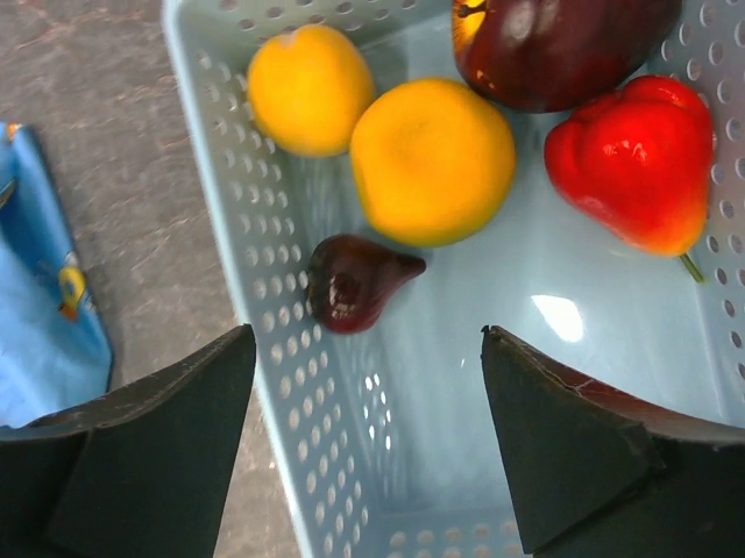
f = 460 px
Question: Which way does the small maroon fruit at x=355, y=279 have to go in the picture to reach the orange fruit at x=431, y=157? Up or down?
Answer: up

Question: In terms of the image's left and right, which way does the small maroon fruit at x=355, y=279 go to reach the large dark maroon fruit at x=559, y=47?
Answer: right

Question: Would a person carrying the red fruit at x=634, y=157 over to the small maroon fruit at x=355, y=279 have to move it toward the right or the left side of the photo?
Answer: left

